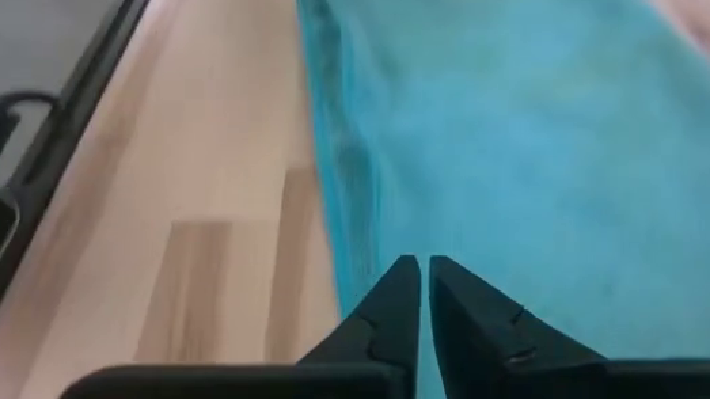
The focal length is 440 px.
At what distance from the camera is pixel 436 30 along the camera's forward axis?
0.252 m

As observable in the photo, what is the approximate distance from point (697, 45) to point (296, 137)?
0.230 metres

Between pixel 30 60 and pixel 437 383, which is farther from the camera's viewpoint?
pixel 30 60

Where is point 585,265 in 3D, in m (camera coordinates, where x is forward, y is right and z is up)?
(0.160, 0.087, -0.025)

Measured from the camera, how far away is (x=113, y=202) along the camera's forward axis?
0.189 meters

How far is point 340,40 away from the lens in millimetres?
244

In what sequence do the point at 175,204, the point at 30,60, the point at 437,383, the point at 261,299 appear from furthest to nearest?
the point at 30,60 → the point at 175,204 → the point at 261,299 → the point at 437,383

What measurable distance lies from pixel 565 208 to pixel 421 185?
6.0 cm

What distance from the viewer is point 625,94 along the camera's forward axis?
0.214m

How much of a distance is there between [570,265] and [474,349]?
0.111 m

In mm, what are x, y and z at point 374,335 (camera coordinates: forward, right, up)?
(65, 3, -20)

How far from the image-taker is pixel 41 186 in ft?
0.635

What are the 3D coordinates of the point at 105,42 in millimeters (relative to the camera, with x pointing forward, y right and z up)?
(256, -143, 90)

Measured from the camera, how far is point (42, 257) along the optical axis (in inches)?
6.87

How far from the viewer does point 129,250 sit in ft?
0.573

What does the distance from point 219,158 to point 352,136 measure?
6.1cm

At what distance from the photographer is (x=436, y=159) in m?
0.194

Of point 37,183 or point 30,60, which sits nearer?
point 37,183

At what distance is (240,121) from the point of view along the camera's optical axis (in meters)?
0.214

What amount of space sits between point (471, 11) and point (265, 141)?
153mm

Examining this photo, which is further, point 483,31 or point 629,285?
point 483,31

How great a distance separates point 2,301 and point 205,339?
3.08 inches

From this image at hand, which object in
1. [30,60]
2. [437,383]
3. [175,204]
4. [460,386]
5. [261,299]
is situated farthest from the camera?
[30,60]
